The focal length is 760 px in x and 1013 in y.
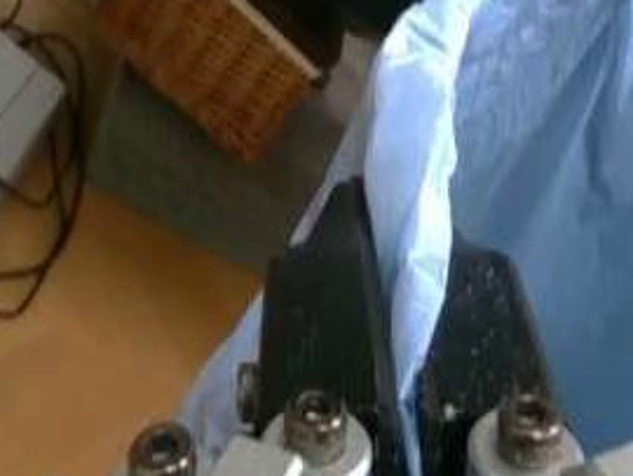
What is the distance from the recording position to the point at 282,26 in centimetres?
102.2

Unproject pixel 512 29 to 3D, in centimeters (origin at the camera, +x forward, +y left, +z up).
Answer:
(16.4, -4.3, 3.4)

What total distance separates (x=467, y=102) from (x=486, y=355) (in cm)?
7.8

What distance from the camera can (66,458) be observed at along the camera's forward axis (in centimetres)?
89.3

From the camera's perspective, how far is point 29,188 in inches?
40.65

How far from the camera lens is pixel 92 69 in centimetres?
118.9

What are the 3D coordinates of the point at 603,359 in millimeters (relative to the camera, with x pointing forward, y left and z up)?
(232, -88, -28)

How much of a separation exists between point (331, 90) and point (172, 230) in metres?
0.387

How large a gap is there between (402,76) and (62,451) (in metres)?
0.864

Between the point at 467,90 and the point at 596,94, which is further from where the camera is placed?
the point at 596,94

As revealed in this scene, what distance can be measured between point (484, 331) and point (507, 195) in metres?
0.101

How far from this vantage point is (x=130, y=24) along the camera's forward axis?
1.024 metres

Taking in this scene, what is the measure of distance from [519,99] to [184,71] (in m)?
0.924

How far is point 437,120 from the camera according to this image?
108mm

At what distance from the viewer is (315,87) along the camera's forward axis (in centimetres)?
133.5

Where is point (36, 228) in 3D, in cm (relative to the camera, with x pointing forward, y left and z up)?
(101.0, 37.6, 1.0)

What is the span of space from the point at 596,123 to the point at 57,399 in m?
0.841

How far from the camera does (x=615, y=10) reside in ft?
0.591

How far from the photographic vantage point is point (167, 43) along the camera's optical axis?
3.398 ft
